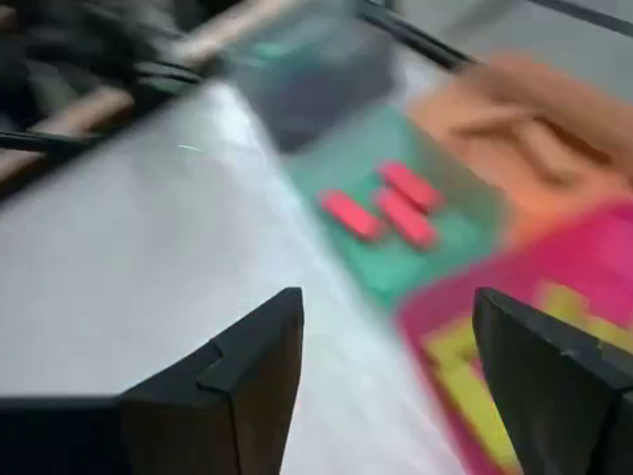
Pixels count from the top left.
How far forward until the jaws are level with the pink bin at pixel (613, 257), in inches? Roughly 8.4 inches.
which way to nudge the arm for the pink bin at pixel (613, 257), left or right Right.
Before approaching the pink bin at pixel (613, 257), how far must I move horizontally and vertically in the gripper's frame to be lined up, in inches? 8.0 inches right and 3.0 inches down.
